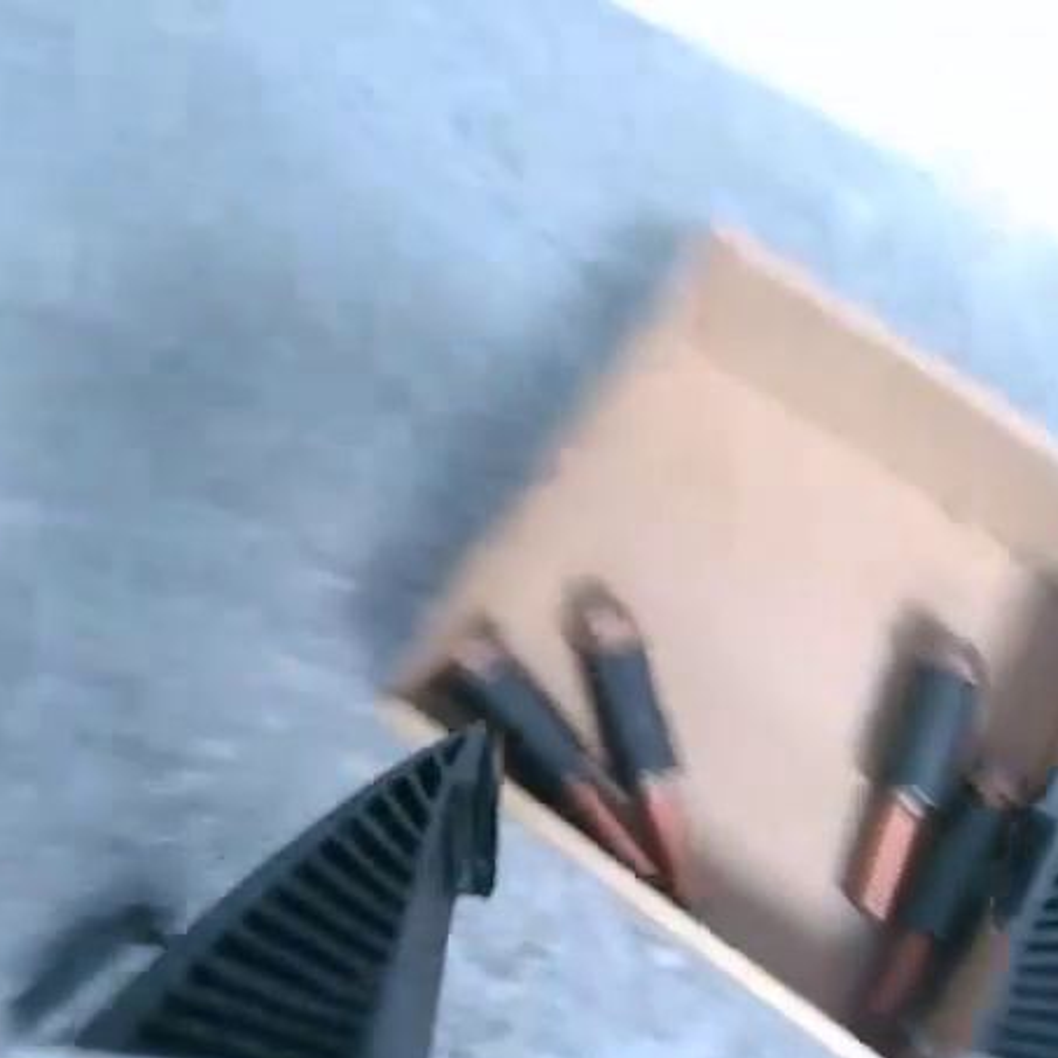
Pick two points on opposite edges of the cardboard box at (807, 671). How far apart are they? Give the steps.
True size ≈ 15.0 cm
Edge pixels: (639, 905), (1001, 405)
Size in pixels = √((1001 − 639)² + (905 − 405)²) = 617 px
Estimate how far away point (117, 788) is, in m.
0.270
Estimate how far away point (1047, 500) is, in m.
0.276
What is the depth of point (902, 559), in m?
0.306
